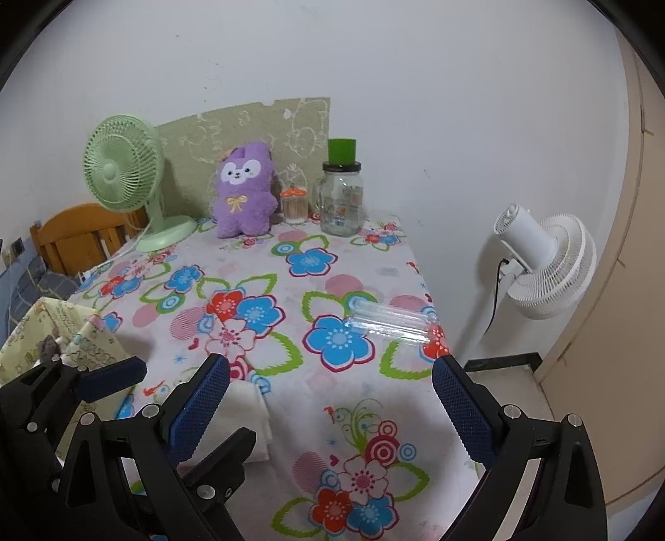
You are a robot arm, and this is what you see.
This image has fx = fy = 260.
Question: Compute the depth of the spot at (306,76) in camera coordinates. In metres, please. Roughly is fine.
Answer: 0.42

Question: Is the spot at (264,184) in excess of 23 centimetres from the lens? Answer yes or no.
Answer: Yes.

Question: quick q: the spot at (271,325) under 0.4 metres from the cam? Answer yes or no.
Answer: Yes.

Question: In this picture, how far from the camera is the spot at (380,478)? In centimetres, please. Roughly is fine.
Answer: 16

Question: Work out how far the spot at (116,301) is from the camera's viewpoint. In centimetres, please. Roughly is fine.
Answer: 33

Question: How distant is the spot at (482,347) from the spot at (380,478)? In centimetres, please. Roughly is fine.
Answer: 98

